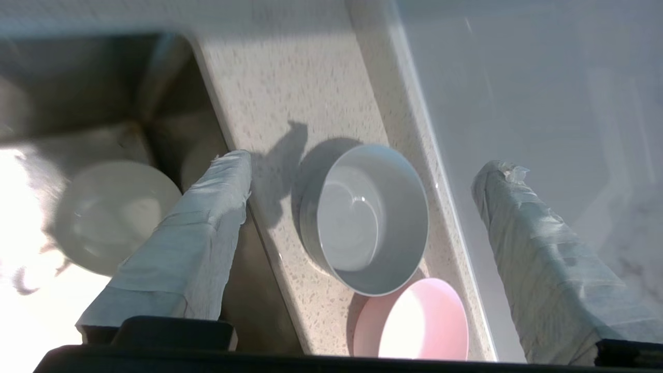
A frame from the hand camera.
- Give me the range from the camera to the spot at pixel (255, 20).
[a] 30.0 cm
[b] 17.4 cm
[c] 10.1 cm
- a
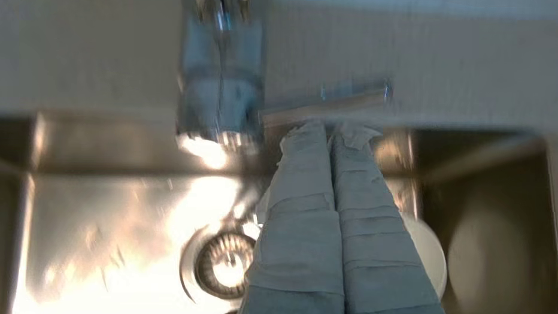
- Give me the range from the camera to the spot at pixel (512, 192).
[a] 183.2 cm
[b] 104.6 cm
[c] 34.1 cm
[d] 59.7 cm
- c
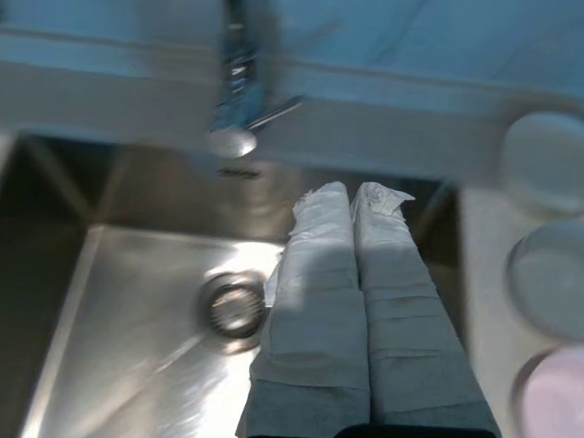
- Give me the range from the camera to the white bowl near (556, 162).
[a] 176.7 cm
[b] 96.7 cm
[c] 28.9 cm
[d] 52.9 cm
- d
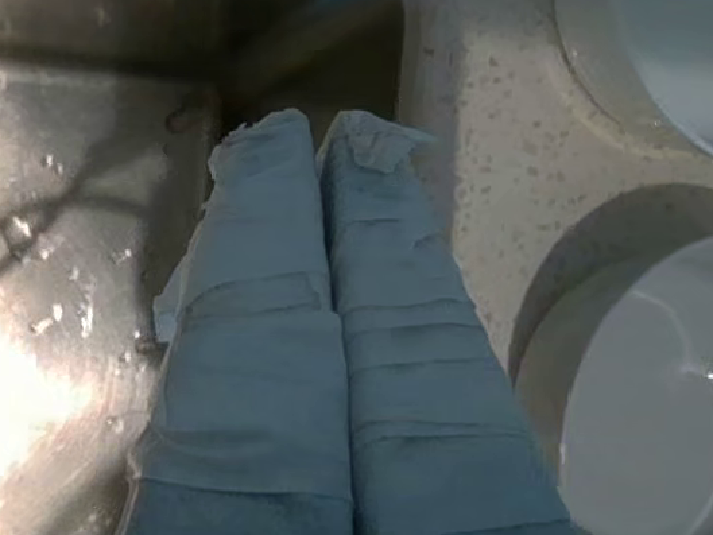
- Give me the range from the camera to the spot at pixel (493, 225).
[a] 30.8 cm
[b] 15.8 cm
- a
